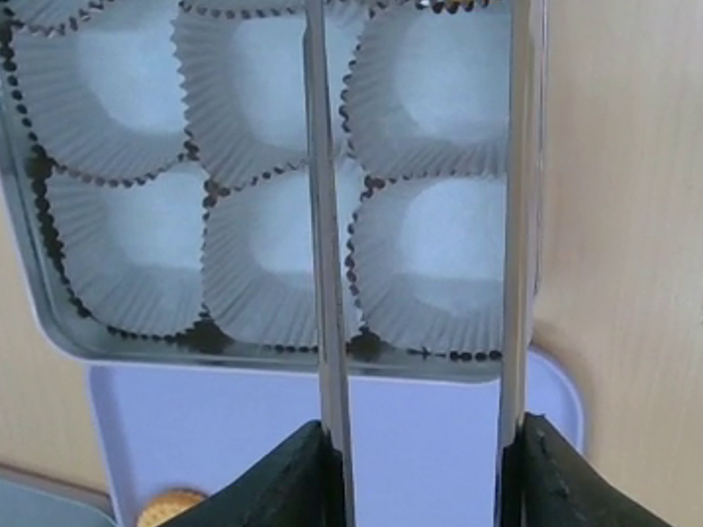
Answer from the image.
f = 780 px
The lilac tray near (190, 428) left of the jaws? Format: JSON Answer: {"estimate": true}
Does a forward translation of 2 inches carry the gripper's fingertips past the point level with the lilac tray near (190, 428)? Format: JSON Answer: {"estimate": false}
